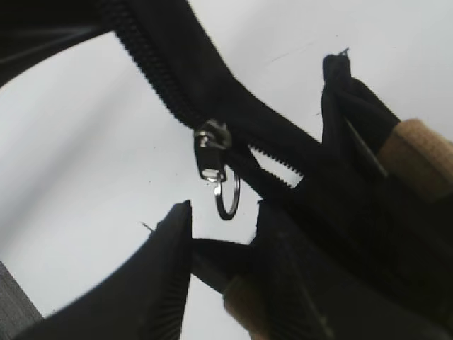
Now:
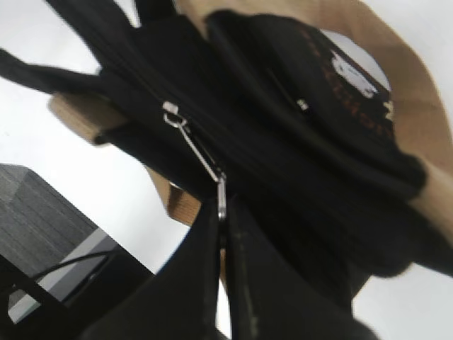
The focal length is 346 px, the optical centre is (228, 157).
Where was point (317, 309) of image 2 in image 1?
on the gripper
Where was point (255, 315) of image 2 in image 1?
on the gripper
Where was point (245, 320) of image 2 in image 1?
on the gripper
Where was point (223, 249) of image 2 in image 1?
on the gripper
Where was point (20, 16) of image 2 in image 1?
[117, 179]
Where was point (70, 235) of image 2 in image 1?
out of view
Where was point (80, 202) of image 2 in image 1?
out of view
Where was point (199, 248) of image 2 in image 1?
on the gripper
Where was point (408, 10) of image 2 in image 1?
out of view
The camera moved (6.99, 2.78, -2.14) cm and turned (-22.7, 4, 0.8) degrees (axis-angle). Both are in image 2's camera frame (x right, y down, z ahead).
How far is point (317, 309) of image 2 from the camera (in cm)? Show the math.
In image 1: it moves with the camera, so can't triangulate
Depth ≈ 6.3 cm
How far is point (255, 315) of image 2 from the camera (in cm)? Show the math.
In image 1: it moves with the camera, so can't triangulate
Depth ≈ 6.0 cm
